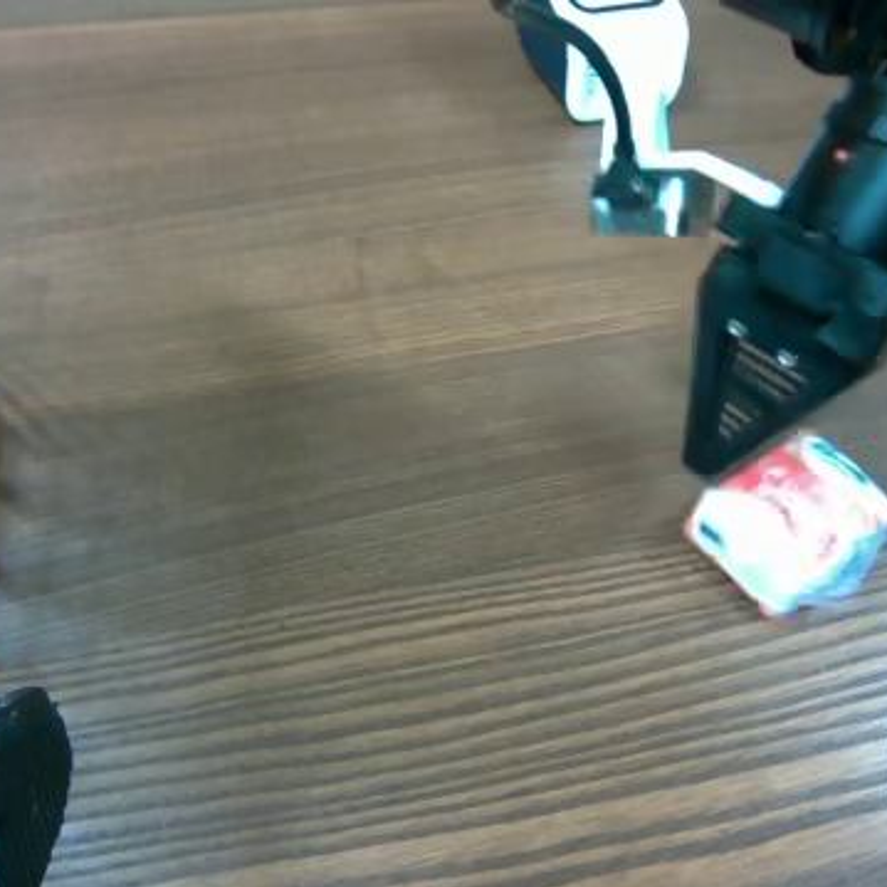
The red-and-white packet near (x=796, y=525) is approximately 2.6 inches in width.
